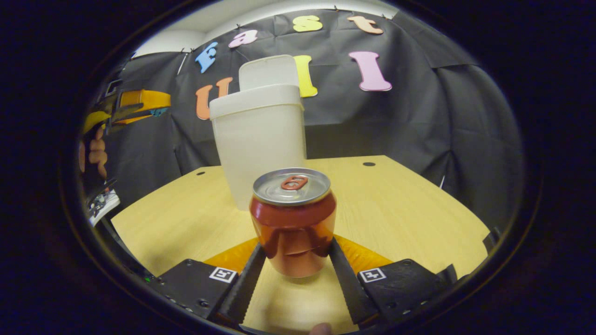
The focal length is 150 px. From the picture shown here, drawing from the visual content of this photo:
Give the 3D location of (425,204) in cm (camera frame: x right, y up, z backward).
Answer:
(30.7, -8.6, -26.0)

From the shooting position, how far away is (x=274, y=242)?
0.093 metres

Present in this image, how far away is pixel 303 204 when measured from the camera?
86 mm

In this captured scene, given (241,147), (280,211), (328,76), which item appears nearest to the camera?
(280,211)

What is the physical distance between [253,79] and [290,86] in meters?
0.239

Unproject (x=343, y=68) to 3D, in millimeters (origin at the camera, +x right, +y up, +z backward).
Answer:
(214, 587, -534)

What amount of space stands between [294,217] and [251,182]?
10.14 inches

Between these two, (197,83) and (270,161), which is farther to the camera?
(197,83)

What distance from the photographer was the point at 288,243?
0.090m

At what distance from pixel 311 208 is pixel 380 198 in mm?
315

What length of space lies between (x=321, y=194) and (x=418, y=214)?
296mm

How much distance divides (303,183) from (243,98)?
25.6 centimetres

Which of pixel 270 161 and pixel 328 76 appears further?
pixel 328 76

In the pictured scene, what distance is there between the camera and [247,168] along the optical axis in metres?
0.305

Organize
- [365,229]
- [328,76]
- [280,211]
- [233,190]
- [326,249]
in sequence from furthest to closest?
[328,76], [233,190], [365,229], [326,249], [280,211]

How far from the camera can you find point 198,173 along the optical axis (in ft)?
2.425

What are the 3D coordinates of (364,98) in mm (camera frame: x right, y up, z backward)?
(301, 400, -570)

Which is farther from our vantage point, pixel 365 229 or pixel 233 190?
pixel 233 190

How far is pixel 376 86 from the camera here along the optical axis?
51.8 centimetres

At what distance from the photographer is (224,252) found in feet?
0.313

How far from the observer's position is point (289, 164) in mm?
308

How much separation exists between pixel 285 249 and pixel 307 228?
2.9 cm

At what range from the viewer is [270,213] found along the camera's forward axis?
0.087 meters
